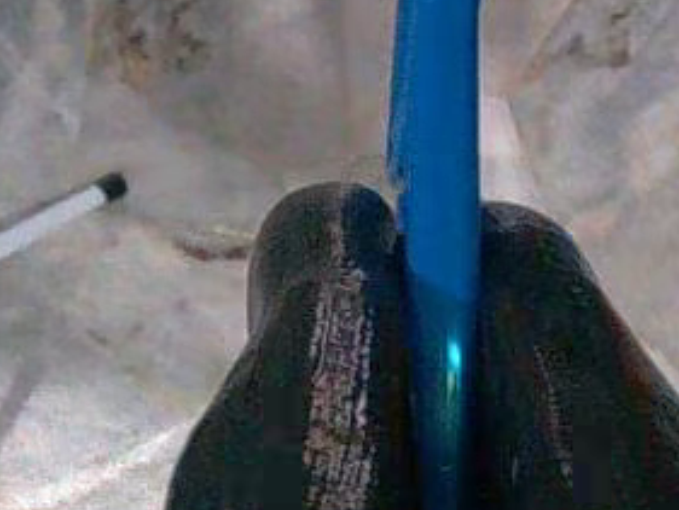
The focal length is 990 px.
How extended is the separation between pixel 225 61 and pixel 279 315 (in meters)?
0.992

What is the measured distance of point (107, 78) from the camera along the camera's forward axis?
3.467 ft

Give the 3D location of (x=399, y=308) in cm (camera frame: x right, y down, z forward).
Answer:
(0.5, 0.4, 7.5)

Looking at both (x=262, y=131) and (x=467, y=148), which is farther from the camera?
(x=262, y=131)

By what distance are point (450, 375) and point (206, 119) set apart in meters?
0.954

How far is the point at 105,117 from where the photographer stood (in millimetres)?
1032

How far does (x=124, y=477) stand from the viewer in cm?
85.3

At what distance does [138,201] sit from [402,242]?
91.8 centimetres

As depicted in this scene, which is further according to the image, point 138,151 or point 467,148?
point 138,151

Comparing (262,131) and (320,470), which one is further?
(262,131)

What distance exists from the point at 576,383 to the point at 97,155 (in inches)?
38.79

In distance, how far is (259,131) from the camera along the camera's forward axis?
98.5 cm

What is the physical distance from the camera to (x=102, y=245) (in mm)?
958

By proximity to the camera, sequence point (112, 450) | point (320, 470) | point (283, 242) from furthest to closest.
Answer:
1. point (112, 450)
2. point (283, 242)
3. point (320, 470)

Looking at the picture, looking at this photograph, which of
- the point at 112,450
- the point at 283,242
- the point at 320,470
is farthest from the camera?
the point at 112,450

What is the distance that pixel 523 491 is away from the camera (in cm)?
6.5

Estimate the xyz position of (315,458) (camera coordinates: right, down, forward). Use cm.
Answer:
(-0.1, 1.2, 6.2)

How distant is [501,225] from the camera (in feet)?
0.263

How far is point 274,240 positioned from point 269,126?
2.983 ft

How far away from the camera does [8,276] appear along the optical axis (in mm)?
964

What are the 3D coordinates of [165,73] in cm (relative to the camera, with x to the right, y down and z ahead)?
(-18.5, -19.3, 104.3)

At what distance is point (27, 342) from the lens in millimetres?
929
